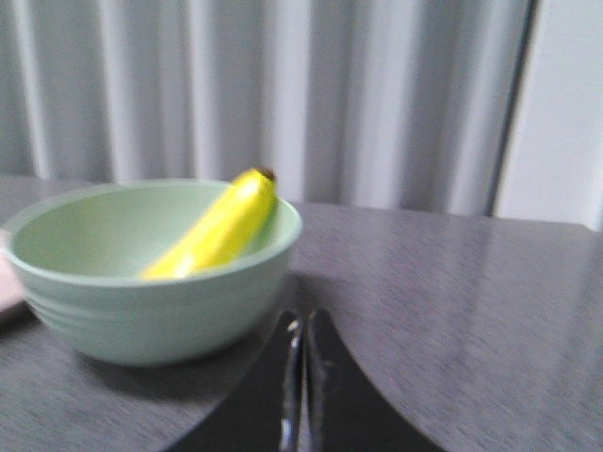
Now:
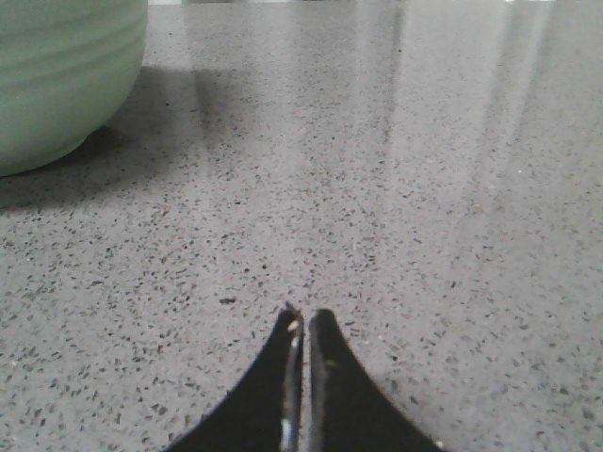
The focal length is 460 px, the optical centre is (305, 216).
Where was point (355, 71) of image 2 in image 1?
[445, 295]
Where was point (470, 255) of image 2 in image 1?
out of view
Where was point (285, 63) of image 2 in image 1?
[383, 277]
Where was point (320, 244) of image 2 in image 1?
out of view
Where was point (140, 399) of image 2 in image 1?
out of view
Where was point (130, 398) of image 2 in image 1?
out of view
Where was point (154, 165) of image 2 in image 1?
hidden
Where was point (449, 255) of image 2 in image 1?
out of view
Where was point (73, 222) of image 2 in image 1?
hidden
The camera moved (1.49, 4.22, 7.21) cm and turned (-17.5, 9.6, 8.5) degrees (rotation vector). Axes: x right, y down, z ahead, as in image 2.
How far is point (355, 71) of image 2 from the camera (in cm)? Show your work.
Match in image 1: (445, 295)
Lens distortion: small
Corrected for the turn = (445, 295) rotated by (17.5, -9.6, -8.5) degrees = (363, 138)
Disparity in y = 138 − 71 = 67 px
Pixels from centre = 138 − 216 = -78 px
Depth = (focal length × move down − pixels from centre × move ahead) / disparity = (460 × 4.22 − (-78) × 7.21) / 67 = (1941.2 − (-562.38)) / 67 = 2503.58 / 67 = 37.4 cm
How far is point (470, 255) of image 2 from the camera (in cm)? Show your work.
Match in image 1: out of view, so can't triangulate
Estimated depth ≈ 19.7 cm
